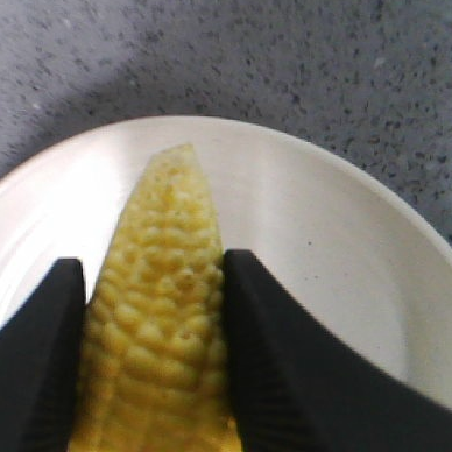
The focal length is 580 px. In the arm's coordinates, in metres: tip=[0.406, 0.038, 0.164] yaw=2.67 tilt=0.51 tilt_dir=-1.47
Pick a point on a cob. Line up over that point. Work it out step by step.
Cob: pixel (154, 359)
Spot straight below the gripper: (156, 289)
Gap right in the picture ≈ 0.006 m
Gap up in the picture ≈ -0.007 m
Picture right, in the arm's axes = (cos(yaw), sin(yaw)) = (cos(2.67), sin(2.67)) = (-0.891, 0.454)
Picture up, in the arm's axes = (-sin(yaw), cos(yaw)) = (-0.454, -0.891)
Move = gap right × picture right + gap up × picture up = 0.006 × (-0.891, 0.454) + (-0.007) × (-0.454, -0.891) = (-0.002, 0.009) m
Target = tip + move = (0.406, 0.038) + (-0.002, 0.009) = (0.404, 0.047) m
Distance to move = √((-0.002)² + 0.009²) = 0.009 m
Already lined up (within 0.02 m)? 0.009 < 0.02, so yes
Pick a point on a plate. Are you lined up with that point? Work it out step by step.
Plate: pixel (355, 254)
Spot straight below the gripper: (156, 289)
Gap right in the picture ≈ 0.043 m
Gap up in the picture ≈ 0.001 m
Picture right, in the arm's axes = (cos(yaw), sin(yaw)) = (cos(2.67), sin(2.67)) = (-0.891, 0.454)
Picture up, in the arm's axes = (-sin(yaw), cos(yaw)) = (-0.454, -0.891)
Move = gap right × picture right + gap up × picture up = 0.043 × (-0.891, 0.454) + 0.001 × (-0.454, -0.891) = (-0.039, 0.019) m
Target = tip + move = (0.406, 0.038) + (-0.039, 0.019) = (0.367, 0.057) m
Distance to move = √((-0.039)² + 0.019²) = 0.043 m
Lined up (within 0.02 m)? 0.043 ≥ 0.02, so no
